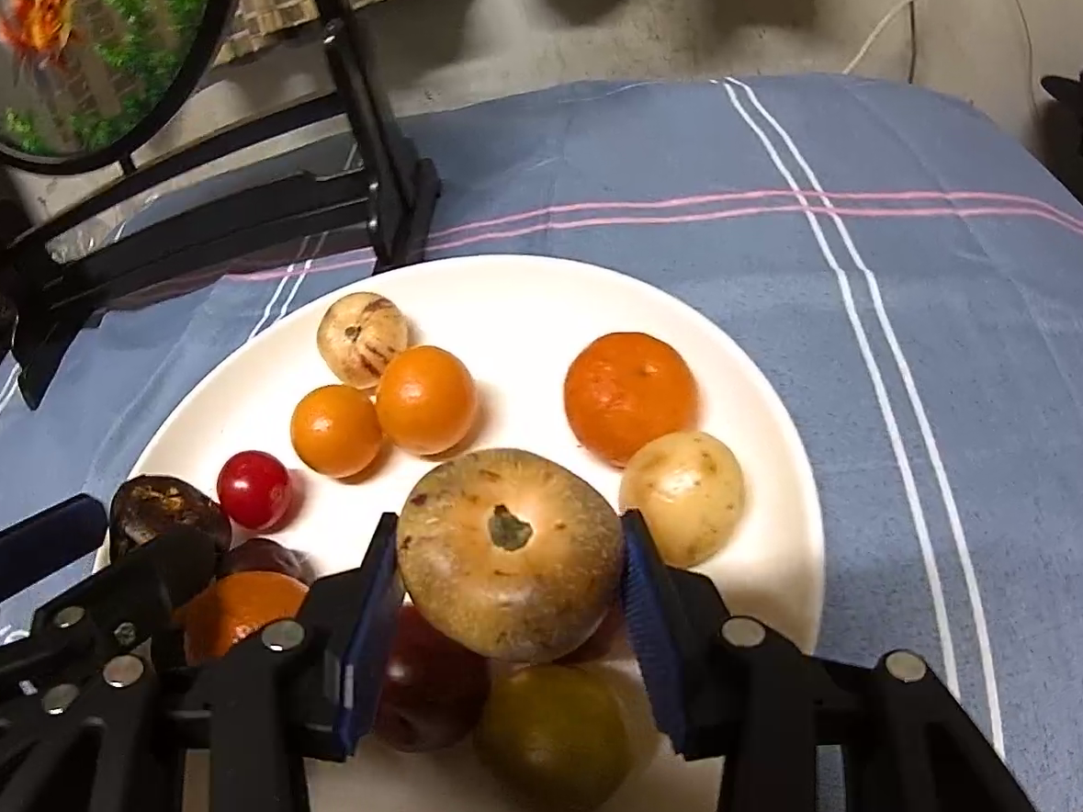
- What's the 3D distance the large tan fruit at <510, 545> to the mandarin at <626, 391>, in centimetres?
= 8.2
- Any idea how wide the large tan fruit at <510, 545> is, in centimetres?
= 4.4
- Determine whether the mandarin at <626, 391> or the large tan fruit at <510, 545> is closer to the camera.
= large tan fruit
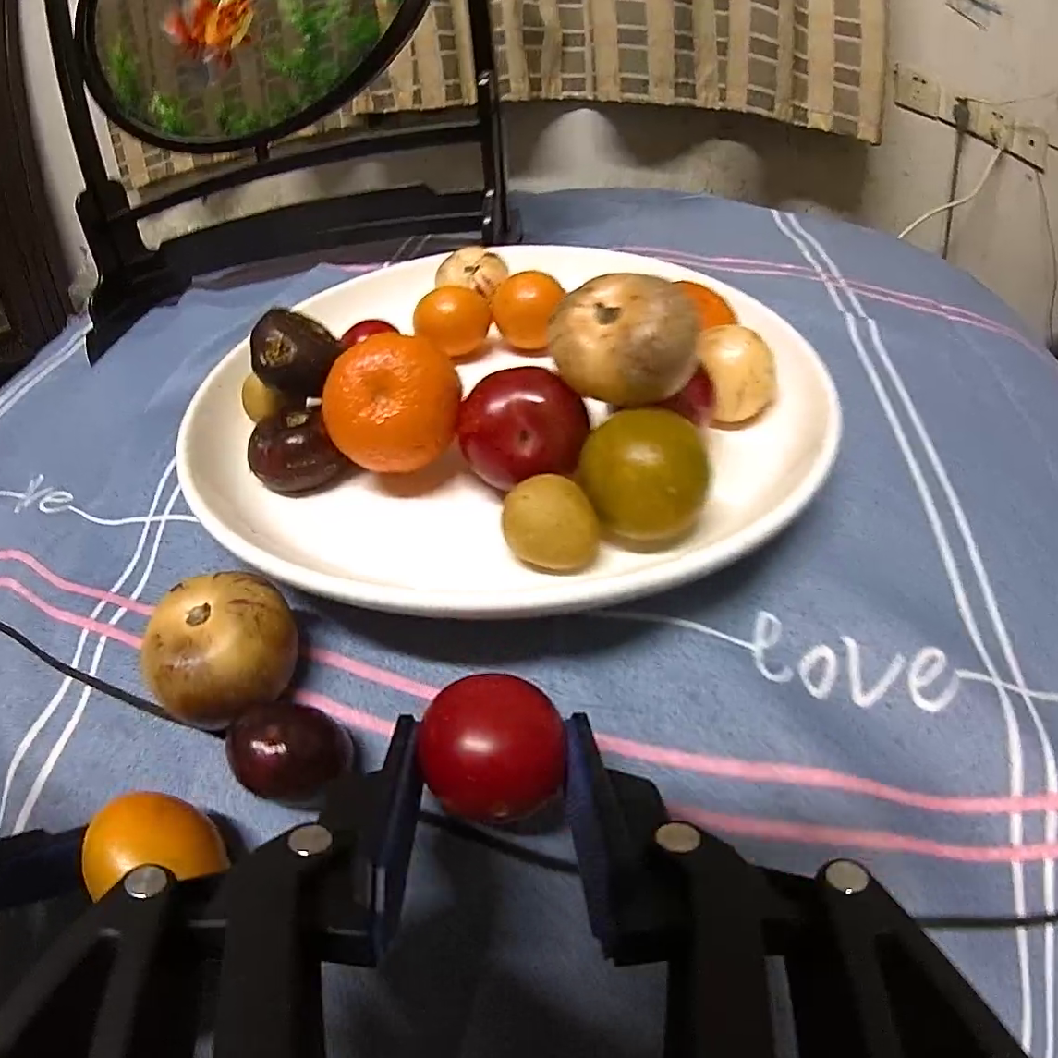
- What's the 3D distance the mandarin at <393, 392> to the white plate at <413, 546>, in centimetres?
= 4.8
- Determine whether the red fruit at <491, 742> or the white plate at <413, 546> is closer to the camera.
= red fruit
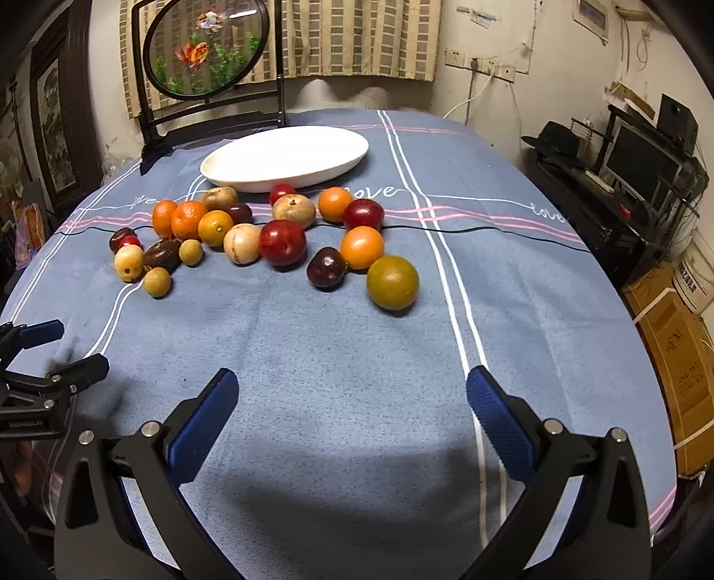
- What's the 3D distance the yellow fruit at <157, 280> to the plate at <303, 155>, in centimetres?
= 30.7
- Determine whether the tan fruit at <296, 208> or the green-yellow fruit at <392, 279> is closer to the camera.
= green-yellow fruit
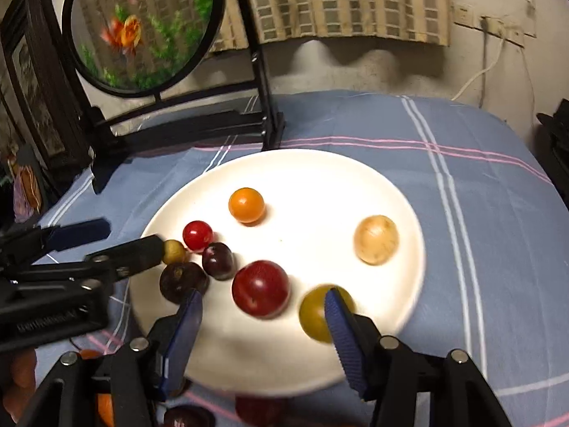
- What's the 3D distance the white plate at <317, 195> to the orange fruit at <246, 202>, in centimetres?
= 7.6
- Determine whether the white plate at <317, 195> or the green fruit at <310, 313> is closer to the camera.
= green fruit
